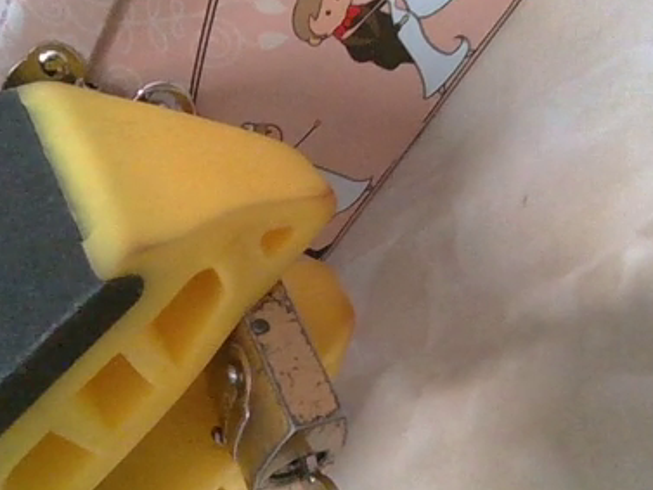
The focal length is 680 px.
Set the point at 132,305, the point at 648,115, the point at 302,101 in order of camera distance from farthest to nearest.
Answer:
the point at 302,101, the point at 648,115, the point at 132,305

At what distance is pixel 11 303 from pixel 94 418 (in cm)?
1.7

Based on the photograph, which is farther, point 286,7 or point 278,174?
point 286,7

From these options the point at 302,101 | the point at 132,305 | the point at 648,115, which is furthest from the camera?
the point at 302,101

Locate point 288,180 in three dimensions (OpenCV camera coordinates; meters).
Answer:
(-0.005, -0.008, 0.091)

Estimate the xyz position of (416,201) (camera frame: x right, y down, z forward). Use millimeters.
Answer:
(20, -9, 152)

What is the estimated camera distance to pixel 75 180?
76mm

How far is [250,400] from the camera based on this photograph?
0.297ft

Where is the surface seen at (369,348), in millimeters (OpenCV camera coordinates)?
(10, 23, 151)

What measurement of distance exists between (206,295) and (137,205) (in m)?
0.015

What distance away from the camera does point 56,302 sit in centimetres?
6.8

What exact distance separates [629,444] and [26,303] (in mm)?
82

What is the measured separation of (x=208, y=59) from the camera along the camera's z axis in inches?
5.04

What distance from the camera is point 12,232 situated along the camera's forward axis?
2.88 inches

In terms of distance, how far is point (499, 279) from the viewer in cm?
12.6

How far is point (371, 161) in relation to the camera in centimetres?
15.7

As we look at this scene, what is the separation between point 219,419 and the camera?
100mm

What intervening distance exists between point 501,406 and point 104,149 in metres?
0.078

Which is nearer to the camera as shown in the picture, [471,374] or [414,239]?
[471,374]

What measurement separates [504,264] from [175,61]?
0.071 metres

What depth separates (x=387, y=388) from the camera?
0.143 metres

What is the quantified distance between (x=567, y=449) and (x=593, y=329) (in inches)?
0.76
